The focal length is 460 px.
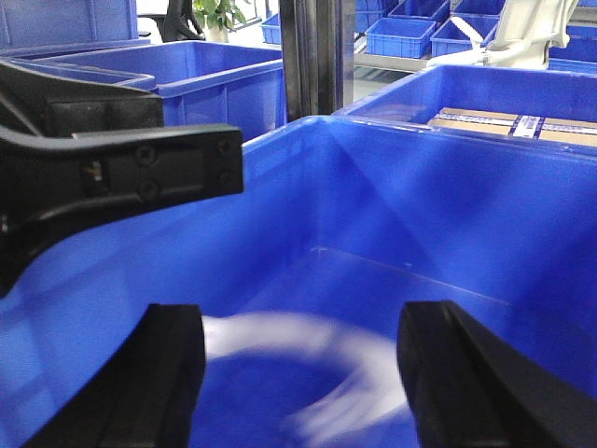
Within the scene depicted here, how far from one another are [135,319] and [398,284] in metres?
0.276

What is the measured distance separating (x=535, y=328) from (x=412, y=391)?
1.286ft

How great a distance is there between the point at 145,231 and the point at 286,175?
185 mm

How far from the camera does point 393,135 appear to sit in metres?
0.466

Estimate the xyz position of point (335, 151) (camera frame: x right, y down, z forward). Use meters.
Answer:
(0.043, -0.062, 0.502)

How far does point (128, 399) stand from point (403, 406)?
309 mm

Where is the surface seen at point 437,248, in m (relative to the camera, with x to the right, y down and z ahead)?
(0.148, 0.042, 0.484)

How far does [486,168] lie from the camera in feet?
1.408

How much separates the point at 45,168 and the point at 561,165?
1.316 ft

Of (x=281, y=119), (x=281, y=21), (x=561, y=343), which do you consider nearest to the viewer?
(x=561, y=343)

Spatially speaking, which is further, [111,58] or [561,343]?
[111,58]

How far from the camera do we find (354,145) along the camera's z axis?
49.1 centimetres

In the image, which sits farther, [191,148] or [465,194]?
[465,194]

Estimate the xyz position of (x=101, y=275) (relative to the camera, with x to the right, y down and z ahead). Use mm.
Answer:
(-119, 41, 286)

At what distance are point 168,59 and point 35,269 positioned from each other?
2.906 ft

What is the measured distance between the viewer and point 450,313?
0.342 feet

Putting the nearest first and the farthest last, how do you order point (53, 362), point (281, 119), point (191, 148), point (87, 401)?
point (87, 401), point (191, 148), point (53, 362), point (281, 119)

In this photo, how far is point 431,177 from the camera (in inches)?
18.13

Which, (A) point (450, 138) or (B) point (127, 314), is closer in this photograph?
(B) point (127, 314)

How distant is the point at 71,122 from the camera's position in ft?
0.615

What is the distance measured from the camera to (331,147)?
19.72 inches

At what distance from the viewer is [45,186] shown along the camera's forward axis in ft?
0.393

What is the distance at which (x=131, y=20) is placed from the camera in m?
1.116
